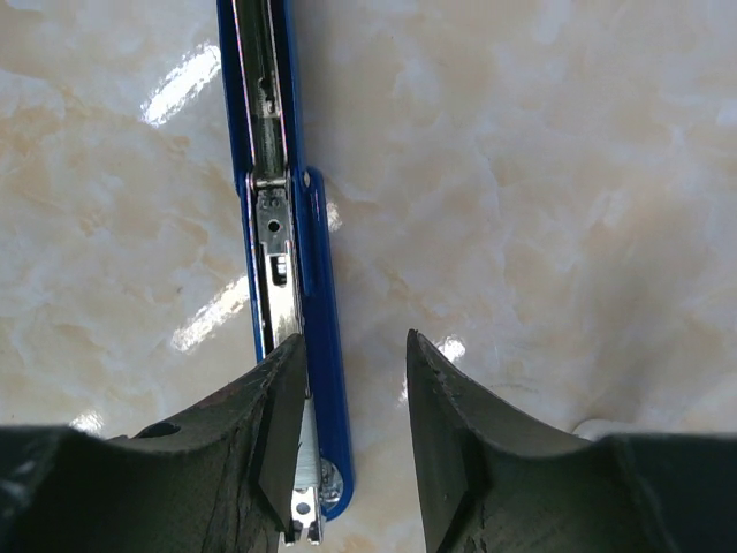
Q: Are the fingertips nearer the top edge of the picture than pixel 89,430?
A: yes
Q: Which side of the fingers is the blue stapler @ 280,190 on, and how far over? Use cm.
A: 2.7 to the left
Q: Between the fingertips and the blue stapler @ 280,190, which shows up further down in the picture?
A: the fingertips
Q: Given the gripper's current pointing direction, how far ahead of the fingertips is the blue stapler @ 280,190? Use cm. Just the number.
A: 4.5
